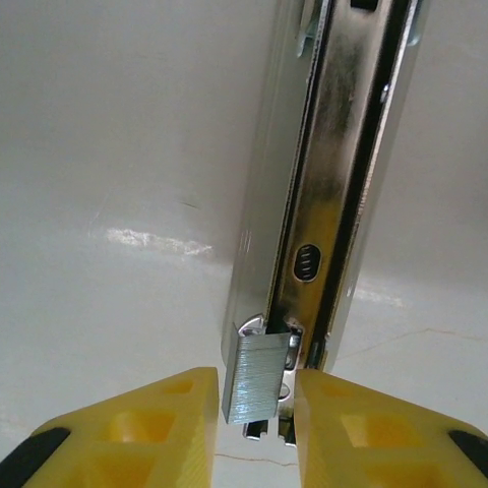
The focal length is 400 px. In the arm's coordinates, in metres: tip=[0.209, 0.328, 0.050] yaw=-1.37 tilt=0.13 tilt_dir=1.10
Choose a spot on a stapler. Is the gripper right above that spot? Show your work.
Stapler: pixel (345, 174)
Spot straight below the gripper: (257, 381)
Error right in the image ≈ 0.017 m
Error up in the image ≈ 0.050 m
Image right, in the arm's axes = (cos(yaw), sin(yaw)) = (cos(-1.37), sin(-1.37)) = (0.199, -0.980)
Image up, in the arm's axes = (-sin(yaw), cos(yaw)) = (0.980, 0.199)
Move = error right · image right + error up · image up = 0.017 · (0.199, -0.980) + 0.050 · (0.980, 0.199) = (0.052, -0.007) m
Target = tip + move = (0.209, 0.328) + (0.052, -0.007) = (0.261, 0.321) m
Distance to move = √(0.052² + (-0.007)²) = 0.052 m
Lined up (within 0.02 m)? 0.052 ≥ 0.02, so no
